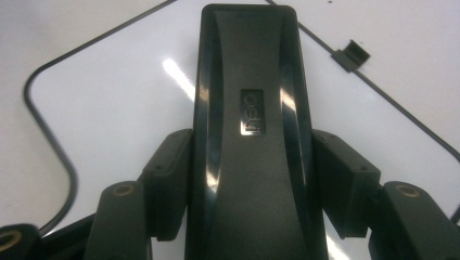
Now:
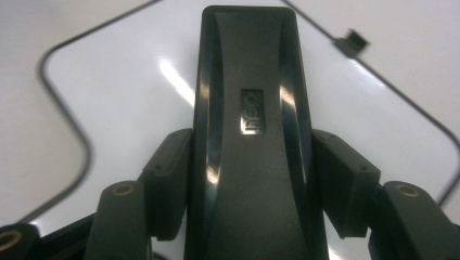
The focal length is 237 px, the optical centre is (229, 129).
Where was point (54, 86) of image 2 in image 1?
[39, 109]
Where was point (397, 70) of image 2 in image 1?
[399, 84]
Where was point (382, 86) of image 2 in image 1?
[381, 99]
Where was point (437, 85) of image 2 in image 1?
[441, 98]
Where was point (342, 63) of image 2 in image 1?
[341, 76]
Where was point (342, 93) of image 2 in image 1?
[340, 111]
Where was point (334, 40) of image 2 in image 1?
[334, 53]
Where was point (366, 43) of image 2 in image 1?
[365, 55]
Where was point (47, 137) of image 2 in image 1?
[31, 163]
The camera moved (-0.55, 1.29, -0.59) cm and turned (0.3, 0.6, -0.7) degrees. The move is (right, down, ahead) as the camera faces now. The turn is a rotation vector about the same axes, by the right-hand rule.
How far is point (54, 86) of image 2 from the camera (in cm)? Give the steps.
Match in image 1: (39, 109)
Lens distortion: small
With the camera's turn undone = (39, 109) rotated by (-0.3, -0.6, 0.7) degrees = (35, 108)
Parallax in y = 108 - 86 = 22 px
Pixels from centre = 108 - 129 = -21 px
Depth = (focal length · move down - pixels from centre · move ahead) / parallax = (237 · 1.29 - (-21) · (-0.59)) / 22 = (305.73 - 12.39) / 22 = 293.34 / 22 = 13.3 cm
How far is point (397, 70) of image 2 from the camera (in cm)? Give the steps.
Match in image 1: (399, 84)
Lens distortion: small
With the camera's turn undone = (399, 84) rotated by (-0.3, -0.6, 0.7) degrees = (396, 88)
Parallax in y = 88 - 70 = 18 px
Pixels from centre = 88 - 129 = -41 px
Depth = (focal length · move down - pixels from centre · move ahead) / parallax = (237 · 1.29 - (-41) · (-0.59)) / 18 = (305.73 - 24.19) / 18 = 281.54 / 18 = 15.6 cm
